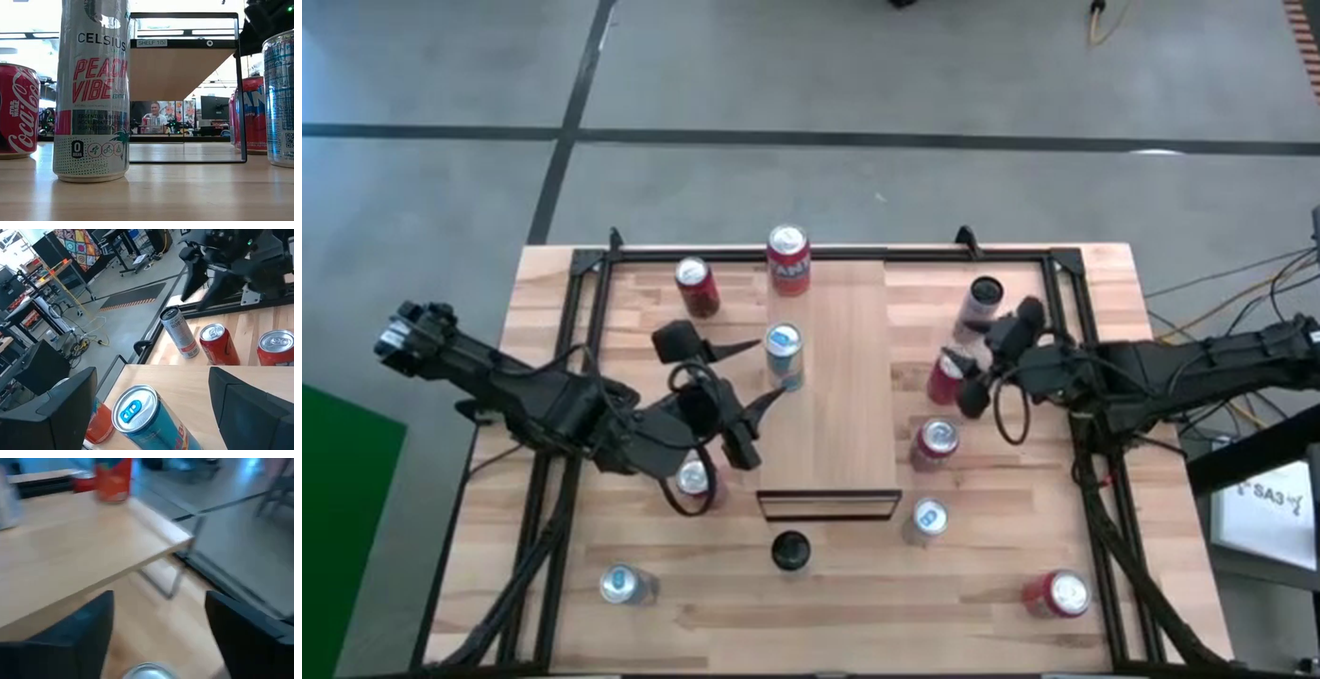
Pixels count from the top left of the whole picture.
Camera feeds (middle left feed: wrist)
Operator: In the wrist camera image, what side-to-side and up-down translation aligns the tool tip with the blue-topped can located at [139, 413]?
Robot: Move 0.3 cm to the left and 7.1 cm down to align with the blue-topped can located at [139, 413].
Operator: how much further does the gripper need to advance to be level with the blue-topped can located at [139, 413]
Robot: 5.4 cm forward.
